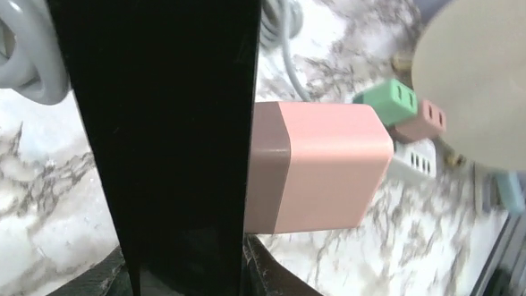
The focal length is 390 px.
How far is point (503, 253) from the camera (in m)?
0.557
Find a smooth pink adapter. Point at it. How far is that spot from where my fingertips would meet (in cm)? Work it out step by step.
Where the fingertips would meet: pixel (195, 239), depth: about 14.9 cm
Smooth pink adapter: pixel (322, 150), depth: about 11.1 cm
Ahead = object depth - fingertip depth = 11.1 - 14.9 = -3.8 cm
Right of the fingertips: about 3.8 cm
Down from the fingertips: about -3.0 cm
Total distance = sqrt(ahead^2 + right^2 + down^2) = sqrt((-3.8)^2 + 3.8^2 + (-3.0)^2) = 6.2 cm
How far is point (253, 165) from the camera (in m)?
0.110
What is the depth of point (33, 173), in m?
0.255
